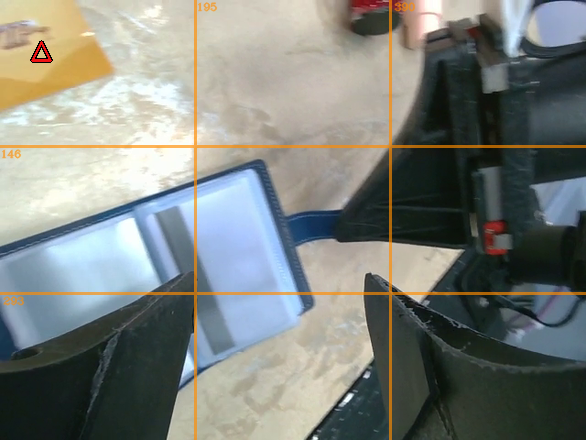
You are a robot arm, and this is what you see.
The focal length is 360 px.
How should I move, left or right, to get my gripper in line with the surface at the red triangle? Left
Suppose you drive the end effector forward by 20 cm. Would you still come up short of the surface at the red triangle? No
